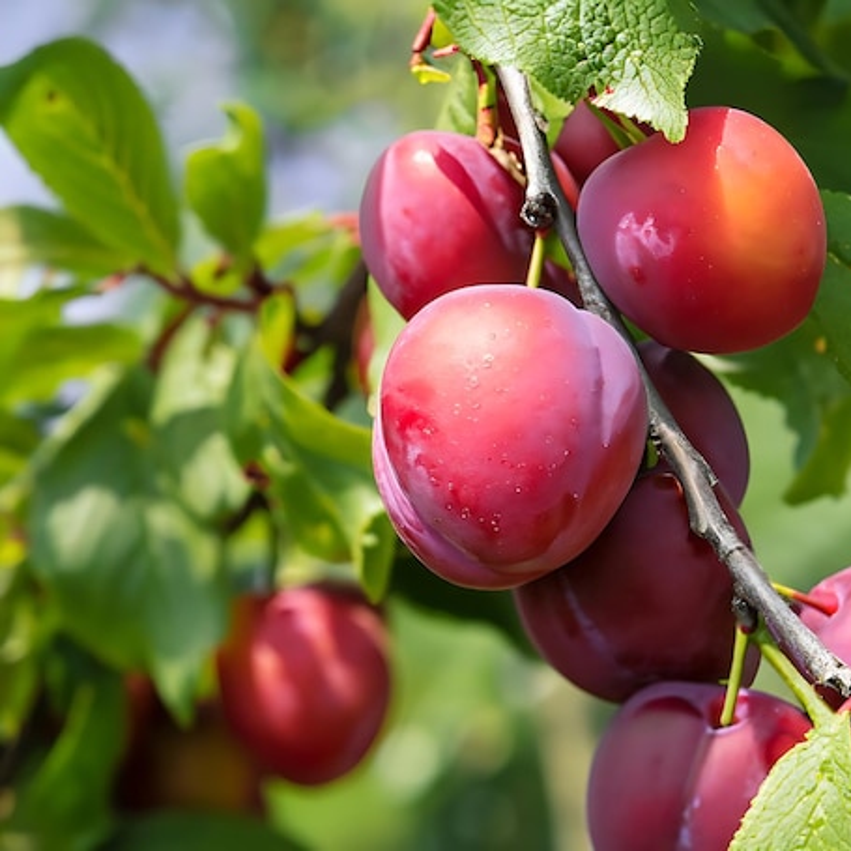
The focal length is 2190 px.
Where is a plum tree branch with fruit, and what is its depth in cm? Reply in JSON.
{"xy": [677, 444], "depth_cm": 34.9}
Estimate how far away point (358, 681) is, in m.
0.560
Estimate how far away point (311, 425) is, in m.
0.435
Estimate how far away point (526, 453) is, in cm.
32.9
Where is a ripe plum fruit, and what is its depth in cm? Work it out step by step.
Location: (505, 434)
Endpoints: (468, 584), (543, 292)
Apparent span = sqrt((543 - 468)^2 + (584 - 292)^2) = 301 px
Physical span ≈ 4.6 cm
Depth = focal length * physical span / apparent span = 2190 * 4.6 / 301 = 33.5 cm
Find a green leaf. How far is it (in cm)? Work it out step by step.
Location: (126, 541)
Endpoints: (92, 391), (178, 713)
Apparent span = sqrt((178 - 92)^2 + (713 - 391)^2) = 333 px
Physical span ≈ 8.0 cm
Depth = focal length * physical span / apparent span = 2190 * 8.0 / 333 = 52.6 cm
